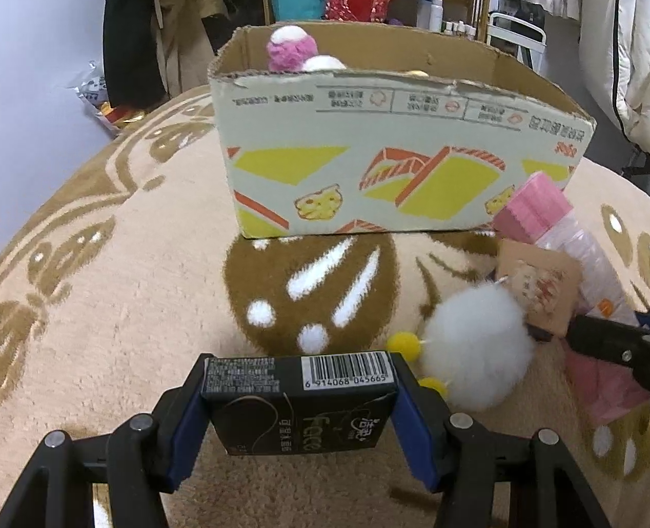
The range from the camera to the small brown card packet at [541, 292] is 13.0 cm.
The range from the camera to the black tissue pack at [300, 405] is 9.3 cm.
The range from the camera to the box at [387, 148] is 15.5 cm.
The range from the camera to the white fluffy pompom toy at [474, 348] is 12.2 cm.
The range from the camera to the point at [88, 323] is 16.0 cm.
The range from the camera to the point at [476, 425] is 7.3 cm.
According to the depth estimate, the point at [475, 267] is 20.0 cm from the camera.
